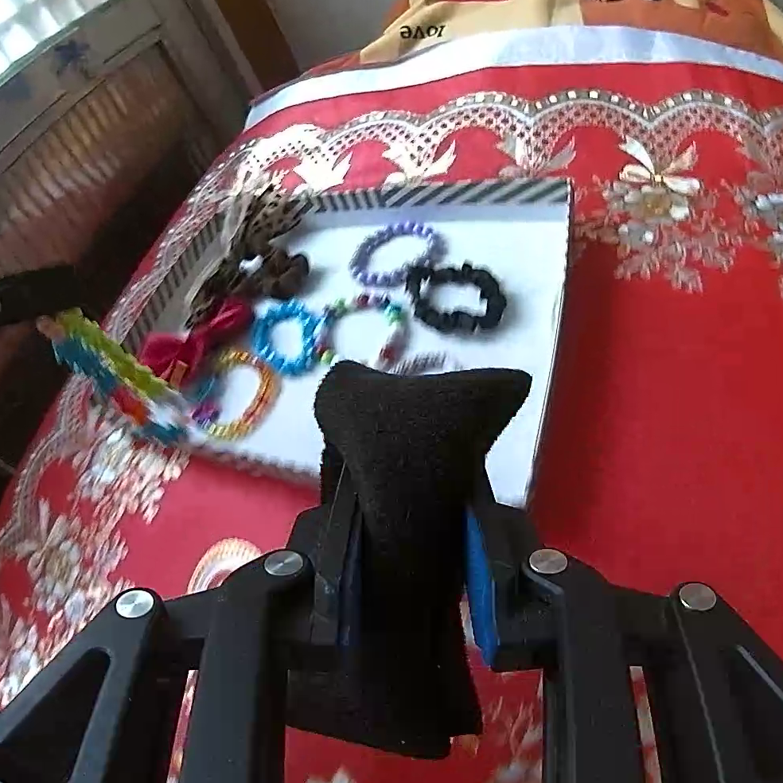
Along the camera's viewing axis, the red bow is 35cm out.
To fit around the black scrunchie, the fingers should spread 6cm.
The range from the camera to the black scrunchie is 33cm.
